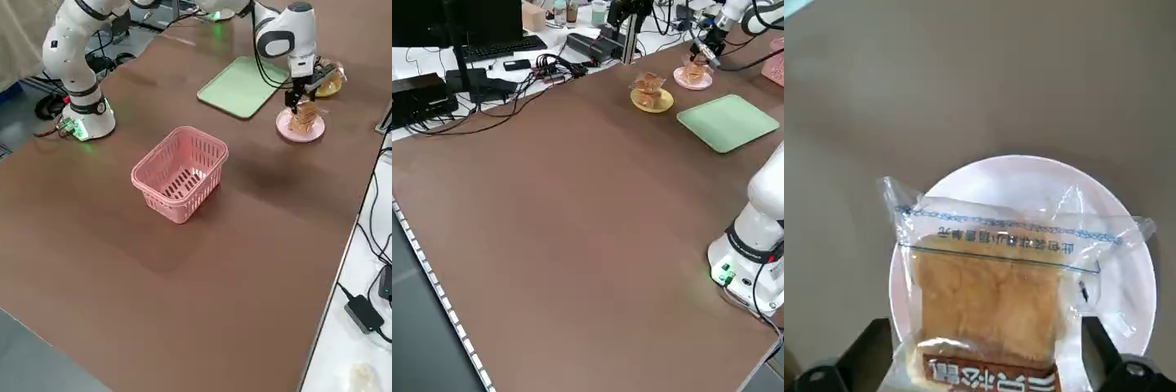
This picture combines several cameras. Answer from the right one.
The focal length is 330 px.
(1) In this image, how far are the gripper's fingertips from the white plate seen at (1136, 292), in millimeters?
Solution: 107mm
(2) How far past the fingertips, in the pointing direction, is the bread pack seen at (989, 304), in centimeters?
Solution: 2.3cm
